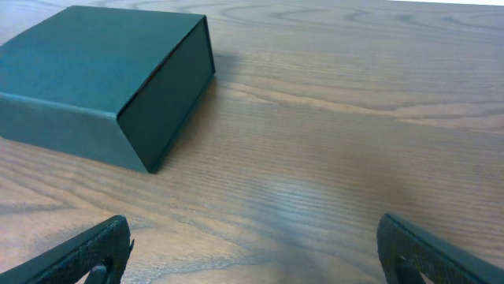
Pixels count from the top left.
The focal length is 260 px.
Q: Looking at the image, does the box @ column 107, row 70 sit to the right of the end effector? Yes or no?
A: No
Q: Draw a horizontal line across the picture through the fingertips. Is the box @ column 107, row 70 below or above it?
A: The box @ column 107, row 70 appears above the fingertips in the picture.
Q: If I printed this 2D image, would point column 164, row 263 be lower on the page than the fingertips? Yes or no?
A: Yes.
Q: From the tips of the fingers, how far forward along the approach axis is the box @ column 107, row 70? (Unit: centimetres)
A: Close to 16.9 centimetres.
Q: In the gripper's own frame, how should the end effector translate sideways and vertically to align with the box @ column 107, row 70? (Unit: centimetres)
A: Move 13.3 centimetres to the left and 3.3 centimetres up.
